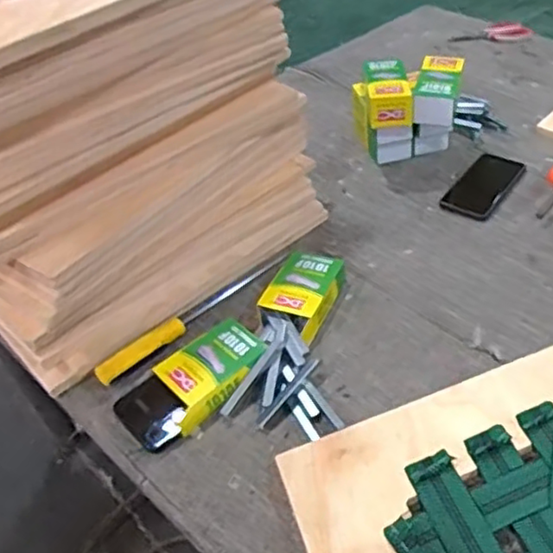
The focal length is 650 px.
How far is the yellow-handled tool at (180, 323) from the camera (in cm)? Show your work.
Opposite edges: (96, 379), (285, 252)
Actual size across the line of sight ~ 28.5 cm
Apparent size = sqrt((285 - 96)**2 + (379 - 252)**2) = 228 px
Distance from the camera = focal length * actual size / apparent size = 650 * 28.5 / 228 = 81.2 cm
